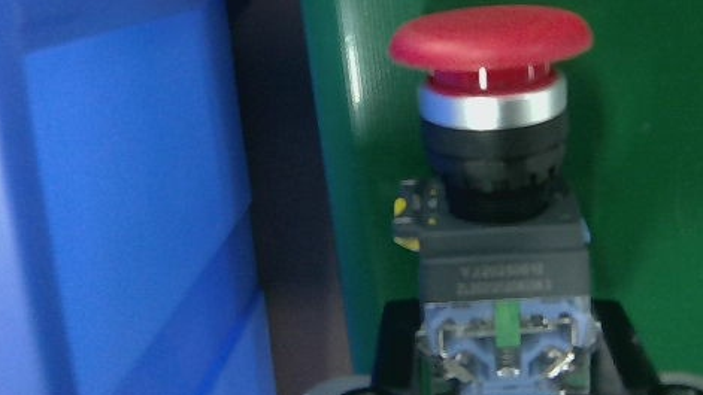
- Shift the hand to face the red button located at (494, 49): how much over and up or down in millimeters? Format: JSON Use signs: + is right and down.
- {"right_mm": -4, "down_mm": -69}
